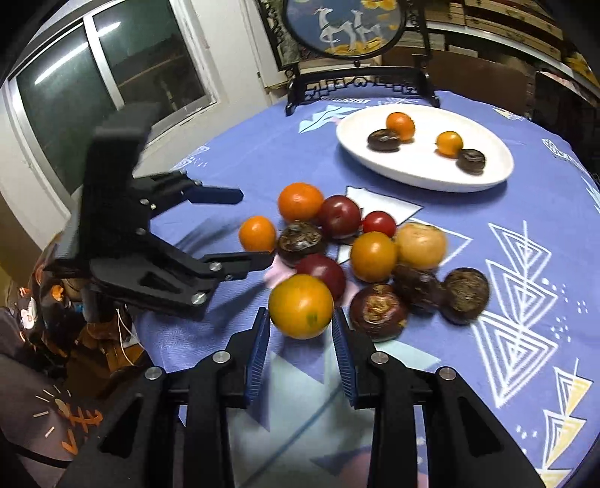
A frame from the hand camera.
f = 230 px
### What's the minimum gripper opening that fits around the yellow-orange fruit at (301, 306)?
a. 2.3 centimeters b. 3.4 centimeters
b. 3.4 centimeters

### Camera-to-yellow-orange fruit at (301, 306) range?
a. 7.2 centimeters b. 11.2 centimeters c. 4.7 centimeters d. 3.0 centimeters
b. 11.2 centimeters

